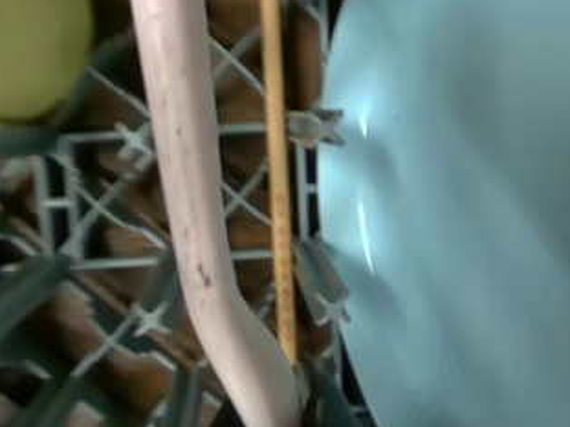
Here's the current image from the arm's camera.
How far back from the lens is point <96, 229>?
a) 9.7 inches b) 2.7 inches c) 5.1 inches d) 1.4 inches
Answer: a)
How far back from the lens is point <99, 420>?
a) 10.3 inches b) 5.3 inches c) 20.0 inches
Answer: a)
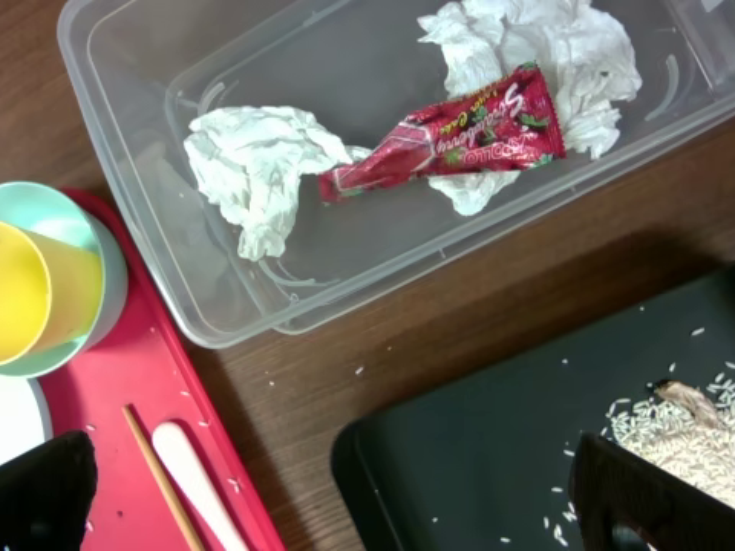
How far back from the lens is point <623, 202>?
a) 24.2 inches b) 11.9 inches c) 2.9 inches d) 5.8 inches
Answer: b)
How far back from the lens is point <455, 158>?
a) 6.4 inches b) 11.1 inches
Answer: b)
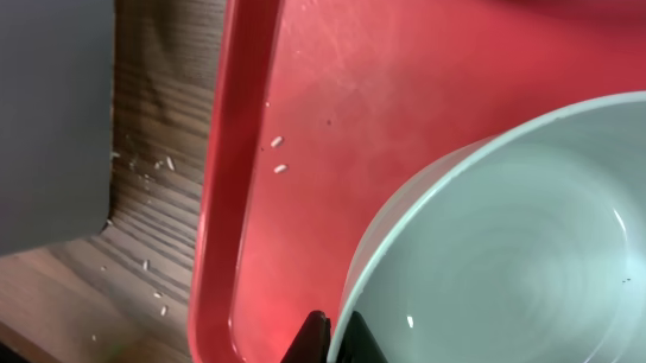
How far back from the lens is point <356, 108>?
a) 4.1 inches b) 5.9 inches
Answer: b)
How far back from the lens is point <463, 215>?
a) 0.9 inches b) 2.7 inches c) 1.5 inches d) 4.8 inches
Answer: d)
